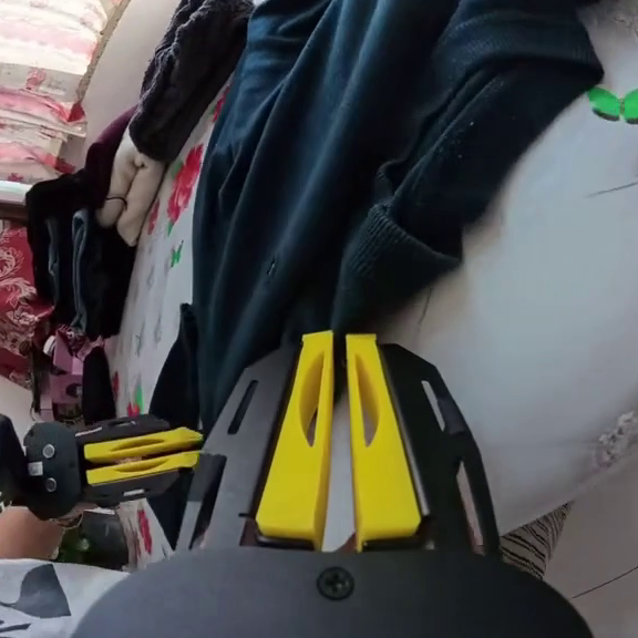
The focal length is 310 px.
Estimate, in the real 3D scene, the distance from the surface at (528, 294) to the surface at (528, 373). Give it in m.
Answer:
0.039 m
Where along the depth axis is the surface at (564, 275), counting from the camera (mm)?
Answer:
Close to 119 mm.
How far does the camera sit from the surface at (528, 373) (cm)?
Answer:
It's roughly 12.7 cm from the lens.
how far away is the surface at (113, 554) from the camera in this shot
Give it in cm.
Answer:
It's 64.7 cm away.
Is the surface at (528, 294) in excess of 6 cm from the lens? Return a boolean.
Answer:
True
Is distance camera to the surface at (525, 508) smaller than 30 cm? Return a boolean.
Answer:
True
